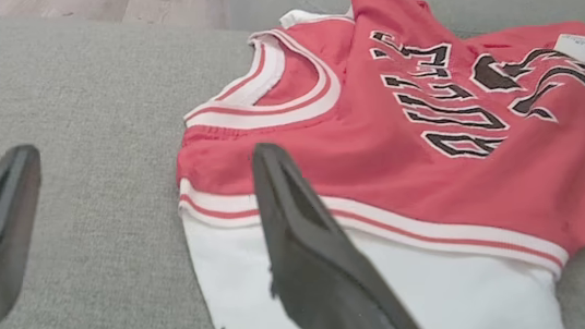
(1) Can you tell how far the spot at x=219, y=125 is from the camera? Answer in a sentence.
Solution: The estimated depth of the spot at x=219, y=125 from the camera is 0.284m.
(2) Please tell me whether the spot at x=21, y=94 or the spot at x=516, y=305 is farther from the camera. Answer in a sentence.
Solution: Ranking the spot at x=21, y=94 and the spot at x=516, y=305 by depth, the farther comes out as the spot at x=21, y=94.
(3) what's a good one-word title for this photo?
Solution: jersey
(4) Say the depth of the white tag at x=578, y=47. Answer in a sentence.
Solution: The white tag at x=578, y=47 lies at roughly 0.428m from the camera.
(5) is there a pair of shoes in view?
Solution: no, there aren't any shoes in view.
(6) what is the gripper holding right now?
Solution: nothing, it's open and empty
